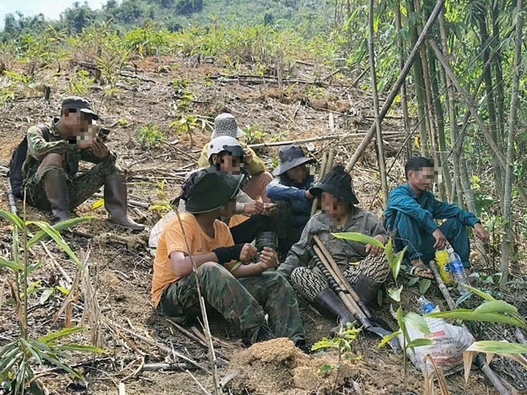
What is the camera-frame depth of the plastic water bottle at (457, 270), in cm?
408.6
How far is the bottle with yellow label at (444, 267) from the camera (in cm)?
414.8
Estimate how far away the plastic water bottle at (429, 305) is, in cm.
350.0
